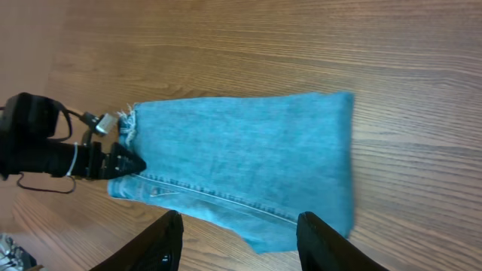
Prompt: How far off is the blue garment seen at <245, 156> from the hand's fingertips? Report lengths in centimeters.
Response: 35 centimeters

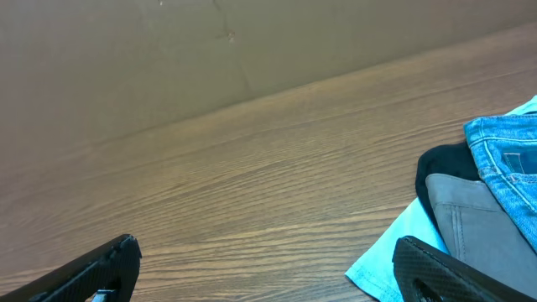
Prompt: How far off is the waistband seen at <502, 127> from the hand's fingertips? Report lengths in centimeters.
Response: 33 centimeters

